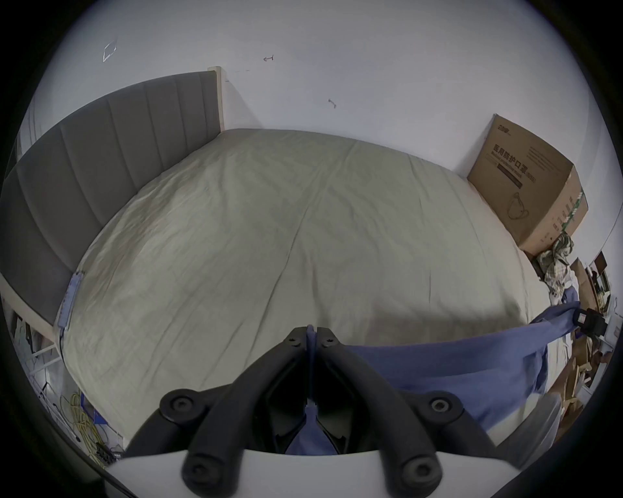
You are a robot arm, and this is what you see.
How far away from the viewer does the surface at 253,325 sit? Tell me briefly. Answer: In this image, the depth of the surface at 253,325 is roughly 22.0 cm.
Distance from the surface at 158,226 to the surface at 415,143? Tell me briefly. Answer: Taking depth into account, the surface at 415,143 and the surface at 158,226 are 114.8 cm apart.
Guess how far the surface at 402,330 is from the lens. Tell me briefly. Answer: The camera sees the surface at 402,330 at a depth of 23.4 cm.
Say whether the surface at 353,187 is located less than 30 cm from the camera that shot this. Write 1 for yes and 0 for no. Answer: 0
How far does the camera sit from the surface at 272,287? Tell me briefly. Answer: From the viewpoint of this photo, the surface at 272,287 is 25.9 cm away.
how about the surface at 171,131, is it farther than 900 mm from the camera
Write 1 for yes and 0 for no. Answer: 0
